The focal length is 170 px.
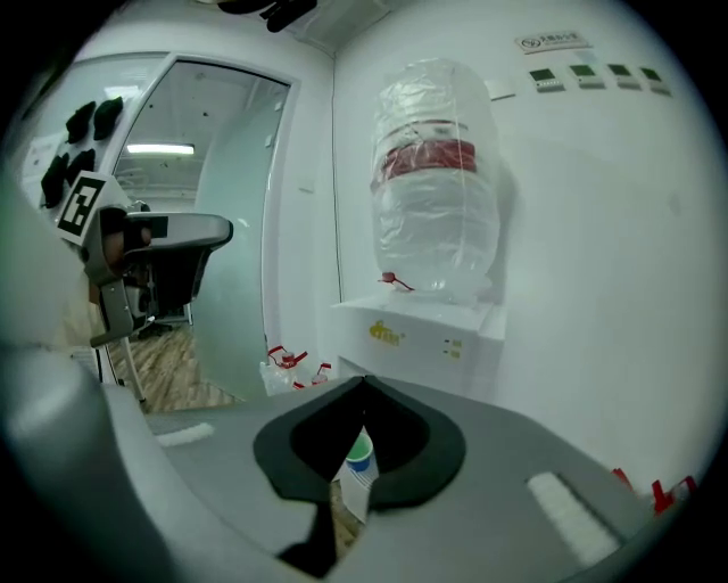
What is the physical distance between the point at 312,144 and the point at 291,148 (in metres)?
0.154

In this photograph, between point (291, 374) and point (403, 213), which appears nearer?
point (403, 213)

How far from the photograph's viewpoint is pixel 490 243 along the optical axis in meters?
0.237

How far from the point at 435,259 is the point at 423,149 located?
183mm

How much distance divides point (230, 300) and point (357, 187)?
3.366 ft

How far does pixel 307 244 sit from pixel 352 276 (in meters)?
0.430

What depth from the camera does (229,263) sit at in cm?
93.8

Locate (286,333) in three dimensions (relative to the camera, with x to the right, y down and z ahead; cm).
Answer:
(-45.7, 25.8, 93.8)

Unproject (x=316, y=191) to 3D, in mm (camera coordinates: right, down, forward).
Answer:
(-293, -603, 963)

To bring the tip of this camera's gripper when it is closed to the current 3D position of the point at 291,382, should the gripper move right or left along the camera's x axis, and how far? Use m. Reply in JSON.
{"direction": "left", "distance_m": 0.335}

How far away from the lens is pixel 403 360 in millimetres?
223

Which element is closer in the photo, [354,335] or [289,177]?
[354,335]

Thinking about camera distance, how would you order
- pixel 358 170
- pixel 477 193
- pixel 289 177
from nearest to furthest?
pixel 477 193 → pixel 358 170 → pixel 289 177

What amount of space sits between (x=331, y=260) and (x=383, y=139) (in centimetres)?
64.1

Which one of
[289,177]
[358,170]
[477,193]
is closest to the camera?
[477,193]

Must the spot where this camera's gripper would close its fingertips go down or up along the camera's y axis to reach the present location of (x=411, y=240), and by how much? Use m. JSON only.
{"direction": "up", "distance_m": 0.131}

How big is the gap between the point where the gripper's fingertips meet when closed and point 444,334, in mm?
129

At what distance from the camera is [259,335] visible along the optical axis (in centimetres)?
90.0

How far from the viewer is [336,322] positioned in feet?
1.098

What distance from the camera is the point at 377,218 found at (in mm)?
319

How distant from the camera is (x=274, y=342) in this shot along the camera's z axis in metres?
0.905

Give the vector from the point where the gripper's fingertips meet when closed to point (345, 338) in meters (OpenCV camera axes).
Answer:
(-0.028, 0.040, 0.206)

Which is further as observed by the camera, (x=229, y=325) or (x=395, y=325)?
(x=229, y=325)

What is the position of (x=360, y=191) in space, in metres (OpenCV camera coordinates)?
(-0.018, -0.429, 0.698)

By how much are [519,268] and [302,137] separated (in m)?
1.352

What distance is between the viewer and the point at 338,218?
31.67 inches

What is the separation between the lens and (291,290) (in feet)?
3.115
